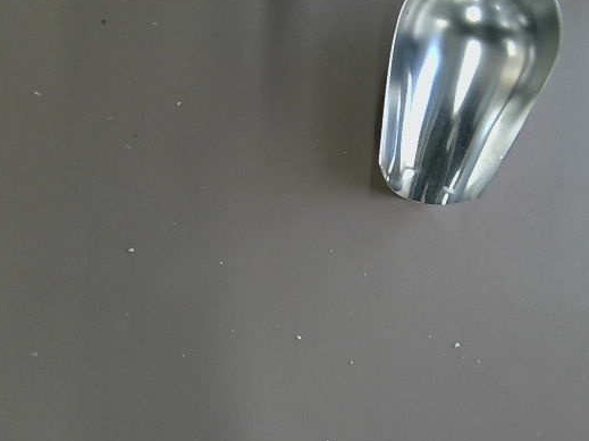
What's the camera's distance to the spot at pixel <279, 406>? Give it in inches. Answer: 13.5
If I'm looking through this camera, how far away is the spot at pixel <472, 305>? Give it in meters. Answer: 0.356
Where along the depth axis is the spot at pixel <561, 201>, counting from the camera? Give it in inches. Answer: 14.3
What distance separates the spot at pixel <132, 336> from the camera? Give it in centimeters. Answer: 33.4
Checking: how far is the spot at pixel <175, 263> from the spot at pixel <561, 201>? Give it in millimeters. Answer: 269
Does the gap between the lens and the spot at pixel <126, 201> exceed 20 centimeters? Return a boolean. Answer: true
